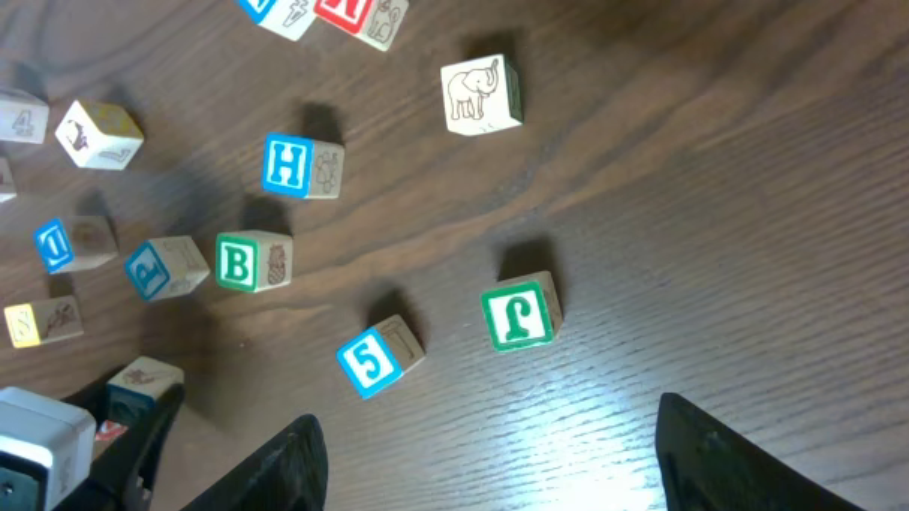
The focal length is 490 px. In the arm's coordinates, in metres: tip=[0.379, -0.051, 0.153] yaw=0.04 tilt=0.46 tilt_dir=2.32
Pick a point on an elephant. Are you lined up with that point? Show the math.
Elephant: at (473, 83)
Where the gripper would land: (573, 309)
Offset right in the image ≈ -0.042 m
Offset up in the image ≈ 0.107 m
Image right, in the arm's axes = (cos(yaw), sin(yaw)) = (cos(0.04), sin(0.04)) = (0.999, 0.040)
Image up, in the arm's axes = (-sin(yaw), cos(yaw)) = (-0.040, 0.999)
Move = offset right × image right + offset up × image up = -0.042 × (0.999, 0.040) + 0.107 × (-0.040, 0.999) = (-0.046, 0.105) m
Target = tip + move = (0.379, -0.051) + (-0.046, 0.105) = (0.333, 0.054) m
Length of the move = √((-0.046)² + 0.105²) = 0.115 m
Lined up (within 0.02 m)? 0.115 ≥ 0.02, so no
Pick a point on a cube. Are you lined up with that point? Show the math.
Cube: at (520, 304)
Where the gripper would land: (573, 309)
Offset right in the image ≈ -0.021 m
Offset up in the image ≈ 0.006 m
Image right, in the arm's axes = (cos(yaw), sin(yaw)) = (cos(0.04), sin(0.04)) = (0.999, 0.040)
Image up, in the arm's axes = (-sin(yaw), cos(yaw)) = (-0.040, 0.999)
Move = offset right × image right + offset up × image up = -0.021 × (0.999, 0.040) + 0.006 × (-0.040, 0.999) = (-0.021, 0.005) m
Target = tip + move = (0.379, -0.051) + (-0.021, 0.005) = (0.358, -0.046) m
Length of the move = √((-0.021)² + 0.005²) = 0.022 m
Lined up (within 0.02 m)? 0.022 ≥ 0.02, so no
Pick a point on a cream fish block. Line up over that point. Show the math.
Cream fish block: at (45, 322)
Where the gripper would land: (573, 309)
Offset right in the image ≈ -0.368 m
Offset up in the image ≈ -0.027 m
Image right, in the arm's axes = (cos(yaw), sin(yaw)) = (cos(0.04), sin(0.04)) = (0.999, 0.040)
Image up, in the arm's axes = (-sin(yaw), cos(yaw)) = (-0.040, 0.999)
Move = offset right × image right + offset up × image up = -0.368 × (0.999, 0.040) + (-0.027) × (-0.040, 0.999) = (-0.367, -0.042) m
Target = tip + move = (0.379, -0.051) + (-0.367, -0.042) = (0.012, -0.093) m
Length of the move = √((-0.367)² + (-0.042)²) = 0.369 m
Lined up already (within 0.02 m)? 0.369 ≥ 0.02, so no
